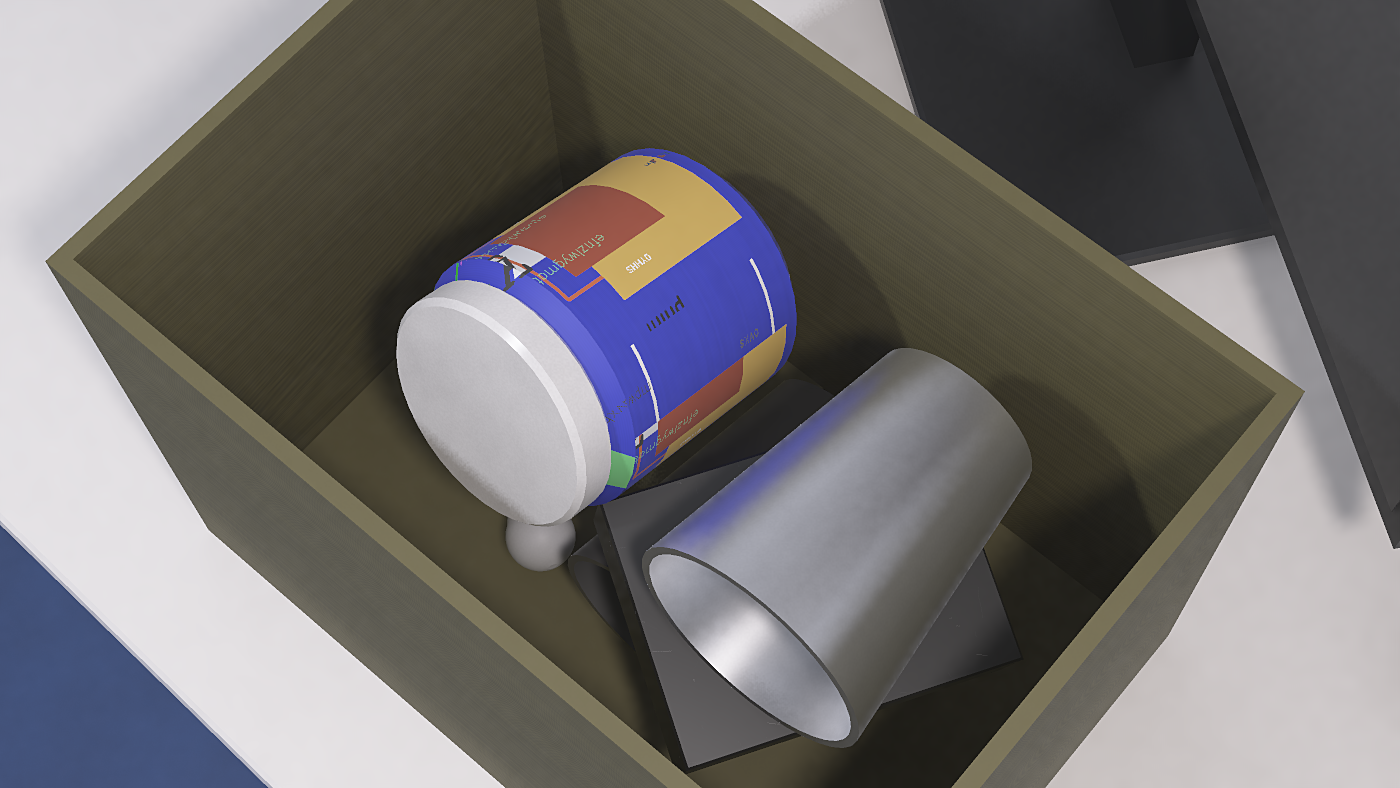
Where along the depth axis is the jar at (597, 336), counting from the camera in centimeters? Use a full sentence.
The camera's distance to the jar at (597, 336) comes out to 66.7 cm.
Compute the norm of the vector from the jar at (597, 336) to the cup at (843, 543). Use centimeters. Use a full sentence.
The 3D distance between the jar at (597, 336) and the cup at (843, 543) comes to 9.6 cm.
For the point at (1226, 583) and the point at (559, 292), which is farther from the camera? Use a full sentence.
When the point at (1226, 583) and the point at (559, 292) are compared by camera distance, the farther is the point at (1226, 583).
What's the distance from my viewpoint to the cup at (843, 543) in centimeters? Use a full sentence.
The range from the camera to the cup at (843, 543) is 64.1 cm.
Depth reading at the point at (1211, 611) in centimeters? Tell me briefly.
The point at (1211, 611) is at a depth of 83.3 cm.
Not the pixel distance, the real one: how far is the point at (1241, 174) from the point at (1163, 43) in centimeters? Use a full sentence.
The segment joining the point at (1241, 174) and the point at (1163, 43) has a length of 6.1 cm.
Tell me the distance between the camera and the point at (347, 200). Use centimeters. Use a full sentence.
In this image, the depth of the point at (347, 200) is roughly 76.5 cm.
